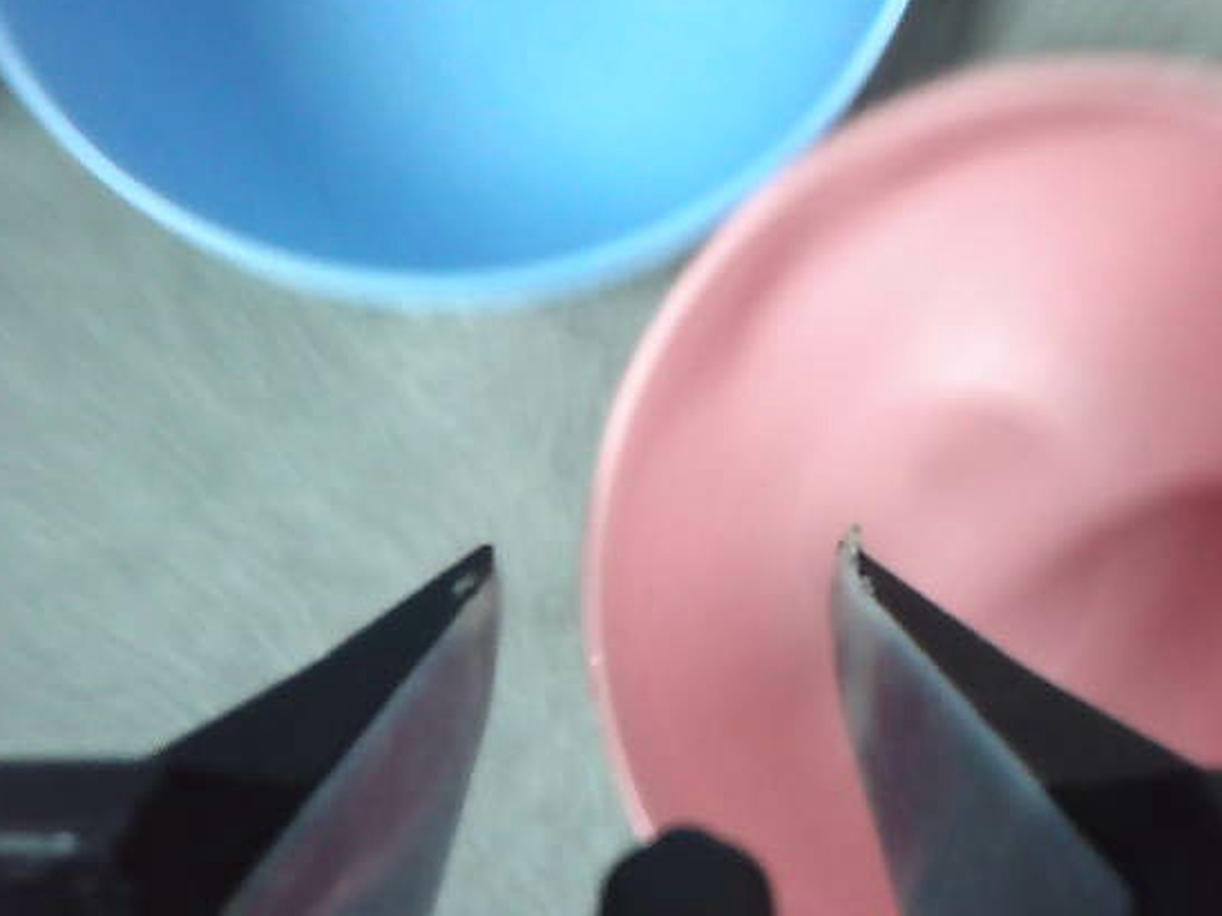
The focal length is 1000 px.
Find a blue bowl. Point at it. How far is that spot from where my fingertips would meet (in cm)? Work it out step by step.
Where the fingertips would meet: at (669, 571), depth ~ 13.4 cm
Blue bowl: at (436, 72), depth ~ 20.2 cm
Ahead = object depth - fingertip depth = 20.2 - 13.4 = 6.8 cm
Right of the fingertips ~ -4.7 cm
Down from the fingertips ~ -8.7 cm
Straight-line distance = sqrt(ahead**2 + right**2 + down**2) = sqrt(6.8**2 + (-4.7)**2 + (-8.7)**2) = 12.0 cm
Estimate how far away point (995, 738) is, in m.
0.085
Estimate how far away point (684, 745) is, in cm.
16.0
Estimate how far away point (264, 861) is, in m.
0.069
